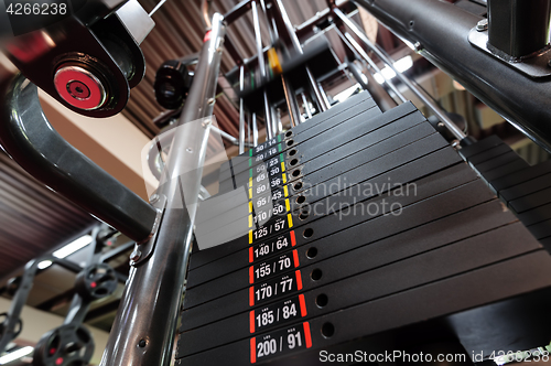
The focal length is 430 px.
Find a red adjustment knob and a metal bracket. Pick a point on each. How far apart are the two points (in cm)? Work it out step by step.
Red adjustment knob: pixel (79, 87), depth ≈ 46.1 cm
Metal bracket: pixel (151, 240), depth ≈ 65.6 cm
Gap in the image plane ≈ 19.0 cm
Depth gap = 65.6 − 46.1 = 19.5 cm
Distance = √(gap in the image plane² + depth gap²) = √(19.0² + 19.5²) = 27.2 cm
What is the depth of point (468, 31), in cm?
57.1
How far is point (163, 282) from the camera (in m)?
0.617
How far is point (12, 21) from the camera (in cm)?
39.5
